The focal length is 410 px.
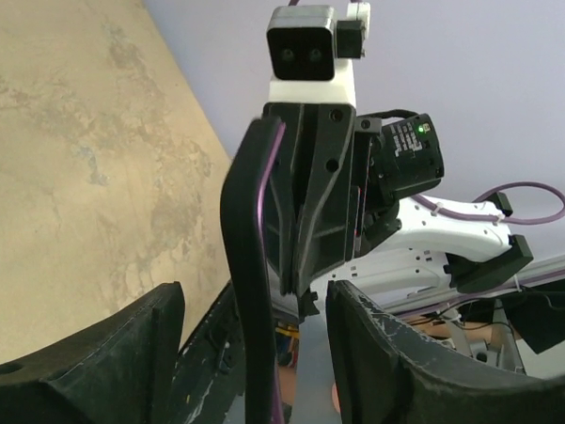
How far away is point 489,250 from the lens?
0.471 metres

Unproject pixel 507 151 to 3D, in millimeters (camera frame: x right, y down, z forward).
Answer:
(404, -108, 729)

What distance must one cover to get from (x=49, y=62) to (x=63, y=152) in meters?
0.128

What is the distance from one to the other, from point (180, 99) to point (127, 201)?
0.965 ft

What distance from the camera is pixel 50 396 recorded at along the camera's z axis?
0.064 metres

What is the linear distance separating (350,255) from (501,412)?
0.220 meters

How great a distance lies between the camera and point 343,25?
0.245m

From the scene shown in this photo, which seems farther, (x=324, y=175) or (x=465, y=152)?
(x=465, y=152)

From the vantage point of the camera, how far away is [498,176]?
0.750 meters

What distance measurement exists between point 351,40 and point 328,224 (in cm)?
11.3

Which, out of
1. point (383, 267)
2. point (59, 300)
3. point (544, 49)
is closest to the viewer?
point (59, 300)

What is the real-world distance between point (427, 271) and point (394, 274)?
0.044 meters

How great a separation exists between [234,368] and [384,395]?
1.878 feet

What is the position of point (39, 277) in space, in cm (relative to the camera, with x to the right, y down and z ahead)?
(-24.8, 6.7, 40.3)

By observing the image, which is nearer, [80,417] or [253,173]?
[80,417]

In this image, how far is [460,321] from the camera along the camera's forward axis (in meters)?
0.922

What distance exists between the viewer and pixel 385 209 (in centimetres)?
37.7

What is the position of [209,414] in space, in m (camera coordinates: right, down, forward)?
(-0.098, 0.268, 0.527)

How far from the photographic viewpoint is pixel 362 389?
0.100 metres

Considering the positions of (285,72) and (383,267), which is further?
(383,267)

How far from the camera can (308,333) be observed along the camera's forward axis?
864mm

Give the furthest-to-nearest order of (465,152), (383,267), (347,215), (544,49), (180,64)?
(180,64) > (465,152) > (544,49) > (383,267) > (347,215)

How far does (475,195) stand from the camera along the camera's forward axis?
775 millimetres
